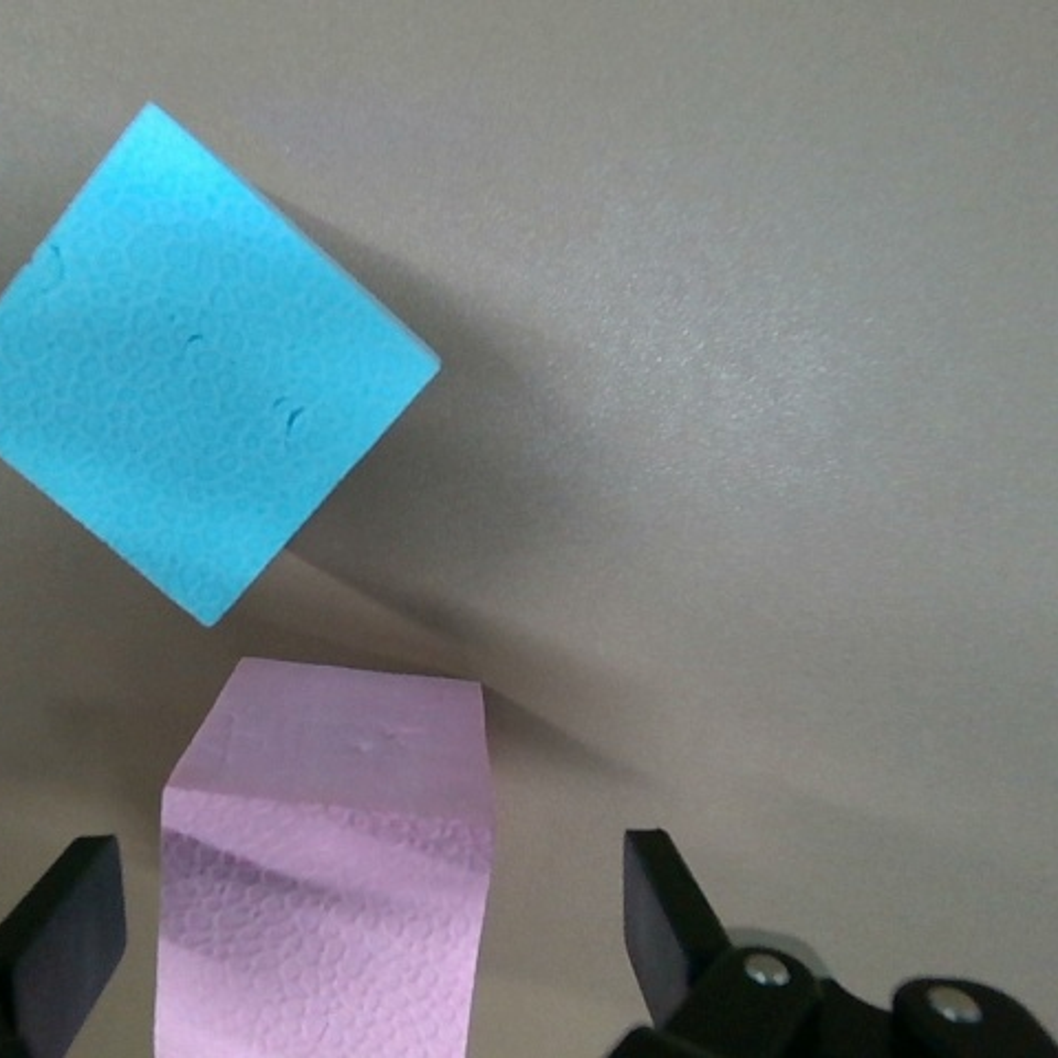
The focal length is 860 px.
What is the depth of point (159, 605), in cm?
20.4
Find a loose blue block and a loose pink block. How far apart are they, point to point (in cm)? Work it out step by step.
Loose blue block: at (188, 452), depth ≈ 13.4 cm
Loose pink block: at (333, 884), depth ≈ 15.0 cm
Gap across the image ≈ 7.8 cm
Depth gap = 15.0 − 13.4 = 1.6 cm
Total distance = √(gap across the image² + depth gap²) = √(7.8² + 1.6²) = 8.0 cm
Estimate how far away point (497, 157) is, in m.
0.18
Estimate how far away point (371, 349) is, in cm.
13.2
